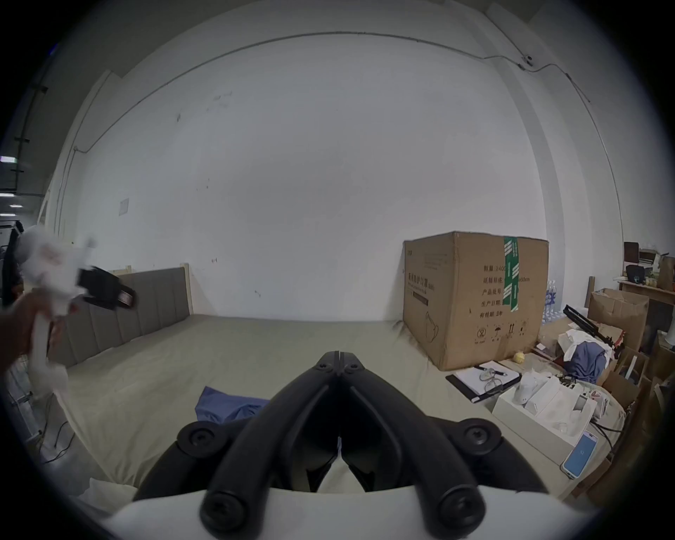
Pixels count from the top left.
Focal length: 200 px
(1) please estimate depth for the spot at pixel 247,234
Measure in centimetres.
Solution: 120.5 cm
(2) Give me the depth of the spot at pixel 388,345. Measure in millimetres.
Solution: 848 mm
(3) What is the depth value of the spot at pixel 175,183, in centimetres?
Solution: 118.4 cm
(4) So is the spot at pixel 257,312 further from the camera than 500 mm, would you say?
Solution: yes
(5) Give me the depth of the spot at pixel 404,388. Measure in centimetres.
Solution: 52.8 cm
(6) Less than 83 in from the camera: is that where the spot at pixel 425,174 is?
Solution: yes
